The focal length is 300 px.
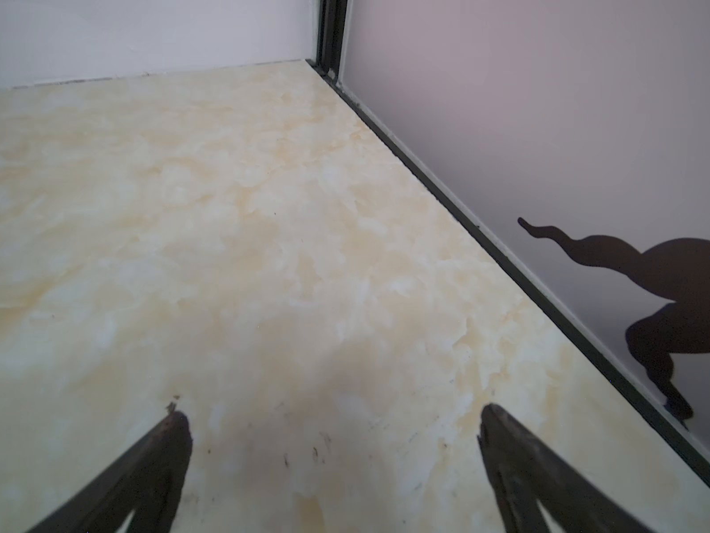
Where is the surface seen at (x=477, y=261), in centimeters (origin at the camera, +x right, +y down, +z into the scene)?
(9.9, -0.4, 25.2)

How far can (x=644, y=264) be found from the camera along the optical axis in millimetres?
236

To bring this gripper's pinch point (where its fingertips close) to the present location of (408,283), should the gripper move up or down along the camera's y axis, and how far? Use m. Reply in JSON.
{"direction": "up", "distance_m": 0.035}

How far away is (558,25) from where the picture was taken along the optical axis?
0.225 m

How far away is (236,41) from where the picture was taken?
1.309 feet

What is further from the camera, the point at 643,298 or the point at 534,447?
the point at 643,298

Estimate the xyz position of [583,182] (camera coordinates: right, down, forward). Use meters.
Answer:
(0.180, -0.063, 0.248)

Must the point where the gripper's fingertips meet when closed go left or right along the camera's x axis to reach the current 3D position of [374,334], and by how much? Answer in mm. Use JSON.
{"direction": "right", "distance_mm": 20}

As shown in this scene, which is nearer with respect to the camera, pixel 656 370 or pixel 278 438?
pixel 278 438

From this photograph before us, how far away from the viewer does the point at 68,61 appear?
1.038 ft

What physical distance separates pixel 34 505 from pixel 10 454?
1.06 inches

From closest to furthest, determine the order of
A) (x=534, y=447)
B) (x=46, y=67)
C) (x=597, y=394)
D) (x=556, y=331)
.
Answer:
(x=534, y=447)
(x=597, y=394)
(x=556, y=331)
(x=46, y=67)

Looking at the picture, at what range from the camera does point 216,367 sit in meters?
0.171

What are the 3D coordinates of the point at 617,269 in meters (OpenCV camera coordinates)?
(0.205, 0.001, 0.251)

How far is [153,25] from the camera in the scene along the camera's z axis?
1.116ft

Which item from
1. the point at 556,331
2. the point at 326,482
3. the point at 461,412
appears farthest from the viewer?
the point at 556,331

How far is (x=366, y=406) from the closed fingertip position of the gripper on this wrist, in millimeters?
85

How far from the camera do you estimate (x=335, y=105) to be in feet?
1.180

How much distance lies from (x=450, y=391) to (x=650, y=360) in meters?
0.183

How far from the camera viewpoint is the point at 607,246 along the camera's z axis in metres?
0.250

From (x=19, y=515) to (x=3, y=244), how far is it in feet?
0.534

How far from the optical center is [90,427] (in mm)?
144

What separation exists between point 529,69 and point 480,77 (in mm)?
45

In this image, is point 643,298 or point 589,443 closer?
point 589,443

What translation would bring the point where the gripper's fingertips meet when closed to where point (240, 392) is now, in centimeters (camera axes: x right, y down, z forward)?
(-5.7, 2.0, 7.0)

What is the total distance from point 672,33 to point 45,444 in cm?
39.9

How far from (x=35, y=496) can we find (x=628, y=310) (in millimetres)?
385
